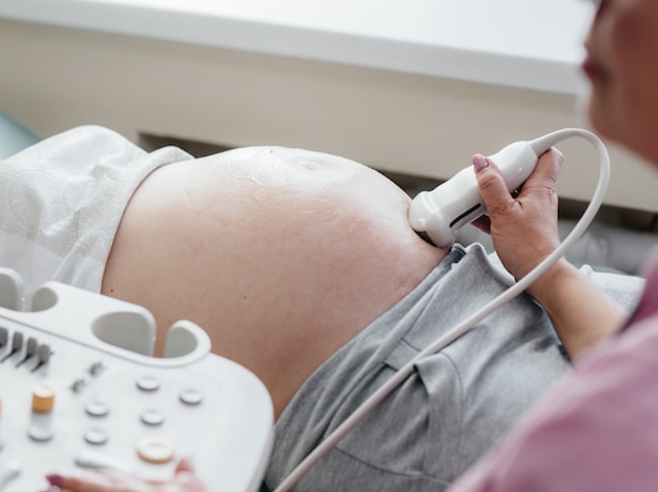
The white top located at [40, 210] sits 1.51 metres from the camera.
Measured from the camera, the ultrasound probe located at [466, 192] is 1.48 metres away.
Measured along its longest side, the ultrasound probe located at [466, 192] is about 0.17 metres.
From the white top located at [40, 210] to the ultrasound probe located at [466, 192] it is 0.42 metres.
